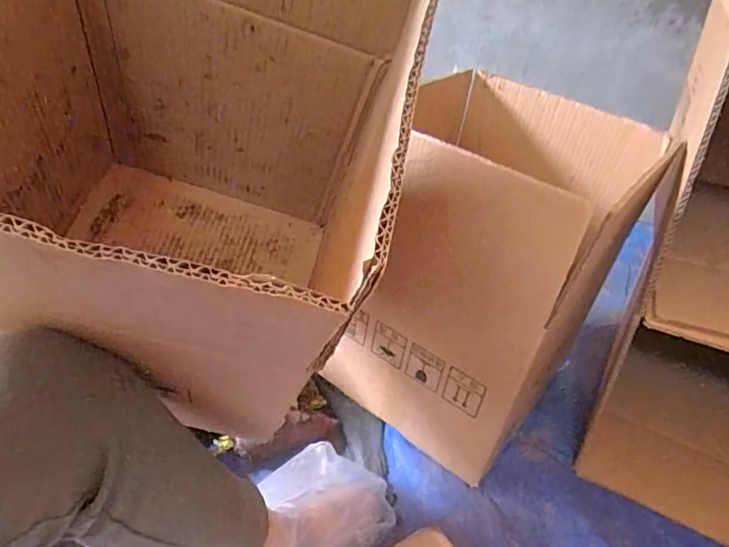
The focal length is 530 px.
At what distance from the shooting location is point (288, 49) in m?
0.512

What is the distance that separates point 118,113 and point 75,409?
0.427 m

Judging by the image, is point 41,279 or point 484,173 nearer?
point 41,279

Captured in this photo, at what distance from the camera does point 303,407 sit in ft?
2.773

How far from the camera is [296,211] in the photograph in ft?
2.411

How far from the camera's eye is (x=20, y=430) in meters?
0.316

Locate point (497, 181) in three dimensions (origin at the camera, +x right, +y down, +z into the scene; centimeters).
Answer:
(13.9, -9.6, 56.2)

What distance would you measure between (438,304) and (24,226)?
553mm

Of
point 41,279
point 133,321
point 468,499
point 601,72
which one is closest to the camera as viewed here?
point 41,279

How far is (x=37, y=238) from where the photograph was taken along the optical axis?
0.192 m

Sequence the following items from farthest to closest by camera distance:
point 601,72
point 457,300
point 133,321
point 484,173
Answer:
1. point 601,72
2. point 457,300
3. point 484,173
4. point 133,321

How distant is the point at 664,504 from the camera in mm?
831

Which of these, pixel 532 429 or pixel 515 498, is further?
pixel 532 429

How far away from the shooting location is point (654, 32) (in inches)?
48.55

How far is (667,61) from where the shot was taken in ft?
4.172

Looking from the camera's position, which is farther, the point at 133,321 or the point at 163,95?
the point at 163,95

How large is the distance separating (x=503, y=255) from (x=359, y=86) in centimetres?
24.6

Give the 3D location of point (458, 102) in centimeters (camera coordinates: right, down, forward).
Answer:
(14.7, -26.8, 83.5)

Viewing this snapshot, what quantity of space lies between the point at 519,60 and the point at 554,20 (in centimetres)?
13.2

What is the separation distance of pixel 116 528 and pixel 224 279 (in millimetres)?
301

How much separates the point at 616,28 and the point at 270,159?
1025 mm

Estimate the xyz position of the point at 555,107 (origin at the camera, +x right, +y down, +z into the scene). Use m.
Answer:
(0.281, -0.243, 0.787)

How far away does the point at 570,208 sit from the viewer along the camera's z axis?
1.727 feet
